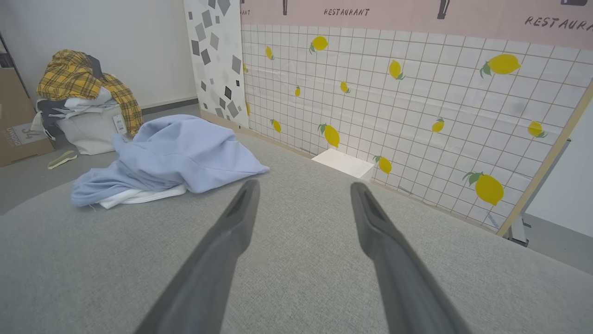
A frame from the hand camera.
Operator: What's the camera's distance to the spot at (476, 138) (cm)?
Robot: Roughly 68.3 cm.
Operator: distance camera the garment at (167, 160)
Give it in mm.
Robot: Roughly 323 mm.
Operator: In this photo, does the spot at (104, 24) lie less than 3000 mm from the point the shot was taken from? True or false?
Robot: True.
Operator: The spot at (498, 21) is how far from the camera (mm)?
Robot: Roughly 558 mm.
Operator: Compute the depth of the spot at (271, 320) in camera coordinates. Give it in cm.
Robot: Roughly 20.9 cm.
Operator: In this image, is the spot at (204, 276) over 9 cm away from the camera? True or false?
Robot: False.
